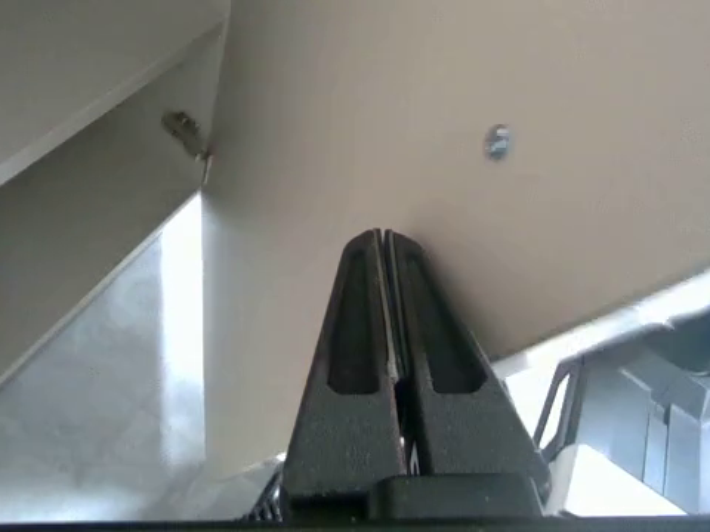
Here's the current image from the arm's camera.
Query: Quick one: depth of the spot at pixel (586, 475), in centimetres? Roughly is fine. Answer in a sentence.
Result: Relative to the camera, the spot at pixel (586, 475) sits at a depth of 30 cm.
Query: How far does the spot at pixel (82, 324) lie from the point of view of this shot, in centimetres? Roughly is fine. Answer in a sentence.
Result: The spot at pixel (82, 324) is at a depth of 65 cm.
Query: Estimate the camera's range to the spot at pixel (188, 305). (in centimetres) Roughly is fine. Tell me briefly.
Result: The depth of the spot at pixel (188, 305) is 72 cm.
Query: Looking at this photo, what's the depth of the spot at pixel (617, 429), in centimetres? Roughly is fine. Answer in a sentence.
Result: The range from the camera to the spot at pixel (617, 429) is 33 cm.
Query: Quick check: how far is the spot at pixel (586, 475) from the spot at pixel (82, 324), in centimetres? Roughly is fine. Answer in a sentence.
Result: Going straight from the spot at pixel (586, 475) to the spot at pixel (82, 324) covers 63 cm.
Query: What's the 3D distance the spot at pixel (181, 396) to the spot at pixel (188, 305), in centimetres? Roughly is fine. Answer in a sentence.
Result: The 3D distance between the spot at pixel (181, 396) and the spot at pixel (188, 305) comes to 14 cm.
